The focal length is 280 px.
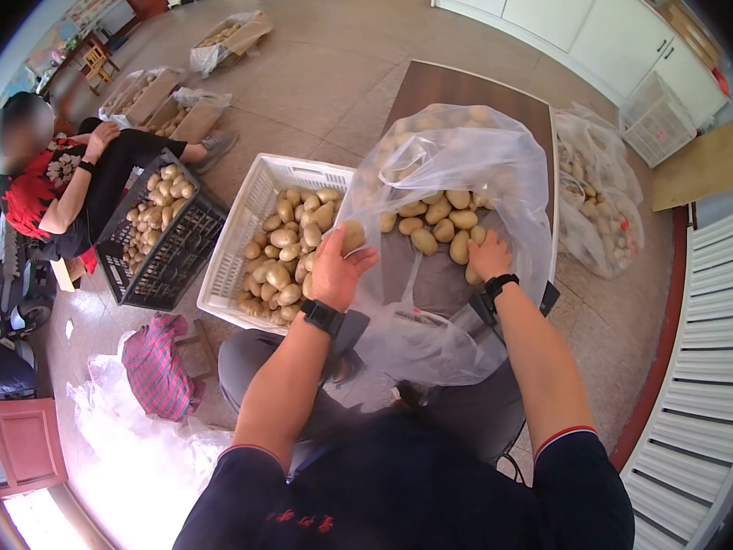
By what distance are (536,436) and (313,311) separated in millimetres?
359

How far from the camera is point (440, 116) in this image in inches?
25.60

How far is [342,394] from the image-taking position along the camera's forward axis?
34.29 inches

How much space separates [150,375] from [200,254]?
1.559 ft

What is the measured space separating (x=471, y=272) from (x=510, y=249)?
120 mm

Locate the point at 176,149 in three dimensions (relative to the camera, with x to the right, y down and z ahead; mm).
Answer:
(-711, -485, 810)

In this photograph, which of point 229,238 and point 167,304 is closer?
point 229,238

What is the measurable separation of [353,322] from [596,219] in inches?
42.24

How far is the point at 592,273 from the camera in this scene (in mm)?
867

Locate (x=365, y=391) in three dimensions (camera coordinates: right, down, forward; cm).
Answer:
(-0.2, 37.3, 85.3)

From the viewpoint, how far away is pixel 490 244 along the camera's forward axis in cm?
55.9

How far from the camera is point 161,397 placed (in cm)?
64.1

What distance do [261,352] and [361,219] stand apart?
0.339 meters

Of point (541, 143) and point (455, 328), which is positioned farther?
point (541, 143)

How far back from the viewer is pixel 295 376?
14.36 inches

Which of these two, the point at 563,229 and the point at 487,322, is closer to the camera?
the point at 487,322

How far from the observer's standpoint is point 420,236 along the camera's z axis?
0.603 m

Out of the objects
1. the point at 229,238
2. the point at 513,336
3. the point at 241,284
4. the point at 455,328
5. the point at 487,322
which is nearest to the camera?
the point at 513,336

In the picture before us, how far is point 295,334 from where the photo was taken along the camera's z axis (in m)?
0.393

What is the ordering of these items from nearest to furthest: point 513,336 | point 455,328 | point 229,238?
point 513,336
point 455,328
point 229,238

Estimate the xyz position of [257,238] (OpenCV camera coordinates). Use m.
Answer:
(-0.344, -0.119, 0.842)

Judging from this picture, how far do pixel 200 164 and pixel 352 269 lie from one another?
0.952 metres

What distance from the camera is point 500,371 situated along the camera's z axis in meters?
0.461
